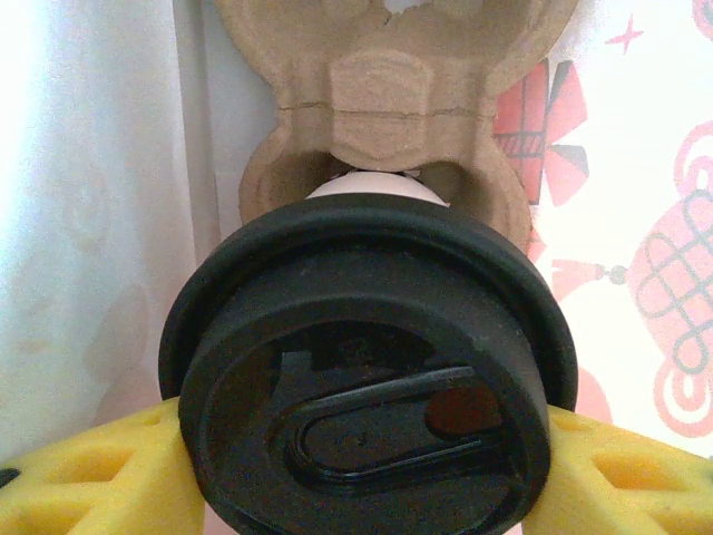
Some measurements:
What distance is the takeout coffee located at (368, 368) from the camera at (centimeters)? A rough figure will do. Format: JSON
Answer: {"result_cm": 7}
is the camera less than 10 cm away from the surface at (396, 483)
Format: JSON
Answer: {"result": true}
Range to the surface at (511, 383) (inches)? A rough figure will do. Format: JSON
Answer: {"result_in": 3}
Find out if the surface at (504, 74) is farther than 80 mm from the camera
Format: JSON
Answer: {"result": true}
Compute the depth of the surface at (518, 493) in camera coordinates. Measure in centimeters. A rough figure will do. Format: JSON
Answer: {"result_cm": 8}
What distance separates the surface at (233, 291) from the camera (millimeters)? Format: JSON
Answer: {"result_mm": 81}
